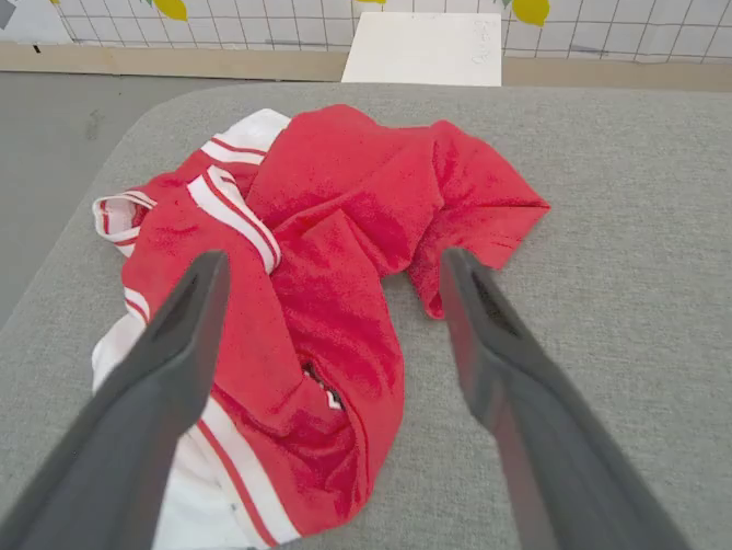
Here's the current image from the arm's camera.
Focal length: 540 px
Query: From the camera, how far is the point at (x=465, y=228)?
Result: 261 mm
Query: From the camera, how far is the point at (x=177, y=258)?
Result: 247 mm
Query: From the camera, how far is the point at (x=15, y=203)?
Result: 840 mm
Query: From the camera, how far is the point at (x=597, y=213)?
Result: 298 mm
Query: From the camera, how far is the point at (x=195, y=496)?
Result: 206 mm
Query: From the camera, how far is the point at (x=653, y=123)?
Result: 347 mm
